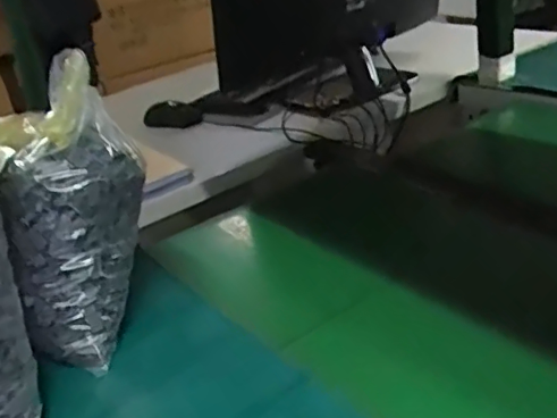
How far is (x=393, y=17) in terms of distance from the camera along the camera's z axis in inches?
46.48

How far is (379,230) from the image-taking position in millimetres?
865

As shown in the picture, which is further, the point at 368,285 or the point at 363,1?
the point at 363,1

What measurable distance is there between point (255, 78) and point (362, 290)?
585 millimetres

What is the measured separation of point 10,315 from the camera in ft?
1.481

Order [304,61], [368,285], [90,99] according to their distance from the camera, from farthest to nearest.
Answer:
[304,61], [368,285], [90,99]

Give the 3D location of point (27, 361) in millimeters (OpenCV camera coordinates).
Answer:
(-181, 110, 460)

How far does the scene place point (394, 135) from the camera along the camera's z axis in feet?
3.541

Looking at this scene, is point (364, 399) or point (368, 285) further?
point (368, 285)

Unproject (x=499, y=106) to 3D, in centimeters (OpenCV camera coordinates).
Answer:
(36.3, -16.9, 105.4)

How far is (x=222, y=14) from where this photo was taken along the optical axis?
39.75 inches

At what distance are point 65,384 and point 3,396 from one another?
0.075 metres

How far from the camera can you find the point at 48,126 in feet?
1.624

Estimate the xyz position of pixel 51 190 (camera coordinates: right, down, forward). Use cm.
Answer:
(-17.7, -1.5, 49.7)

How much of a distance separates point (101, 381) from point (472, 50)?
843mm

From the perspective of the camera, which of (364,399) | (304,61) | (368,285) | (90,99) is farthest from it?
(304,61)

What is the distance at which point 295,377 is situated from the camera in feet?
1.533

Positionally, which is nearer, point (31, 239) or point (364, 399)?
point (364, 399)

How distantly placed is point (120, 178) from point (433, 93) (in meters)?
0.711

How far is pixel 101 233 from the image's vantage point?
51.5cm

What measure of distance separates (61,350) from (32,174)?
0.475 feet

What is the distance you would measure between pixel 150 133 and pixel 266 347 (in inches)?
24.75

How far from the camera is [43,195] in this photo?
0.496m
